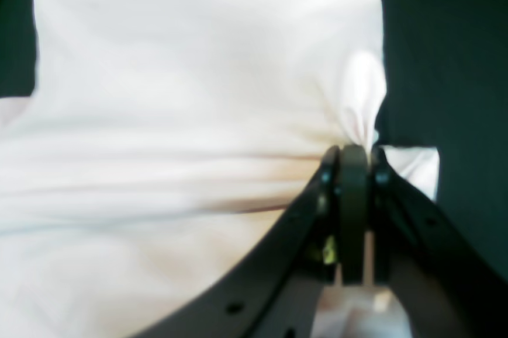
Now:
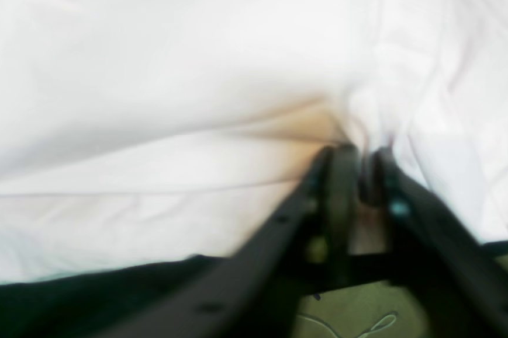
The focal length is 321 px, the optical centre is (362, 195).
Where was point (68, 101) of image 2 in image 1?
out of view
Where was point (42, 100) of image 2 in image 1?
out of view
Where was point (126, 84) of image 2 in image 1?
out of view
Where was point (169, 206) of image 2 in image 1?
out of view
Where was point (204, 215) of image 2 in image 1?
out of view
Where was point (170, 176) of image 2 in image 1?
out of view
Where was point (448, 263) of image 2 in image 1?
on the gripper
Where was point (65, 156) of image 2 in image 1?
out of view
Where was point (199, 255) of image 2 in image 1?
out of view
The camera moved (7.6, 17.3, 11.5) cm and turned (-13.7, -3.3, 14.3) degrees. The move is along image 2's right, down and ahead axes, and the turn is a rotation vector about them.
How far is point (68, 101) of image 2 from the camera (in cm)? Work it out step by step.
In image 1: out of view, so can't triangulate
Estimated depth ≈ 10.7 cm
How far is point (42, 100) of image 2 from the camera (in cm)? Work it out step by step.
In image 1: out of view, so can't triangulate
Estimated depth ≈ 10.7 cm
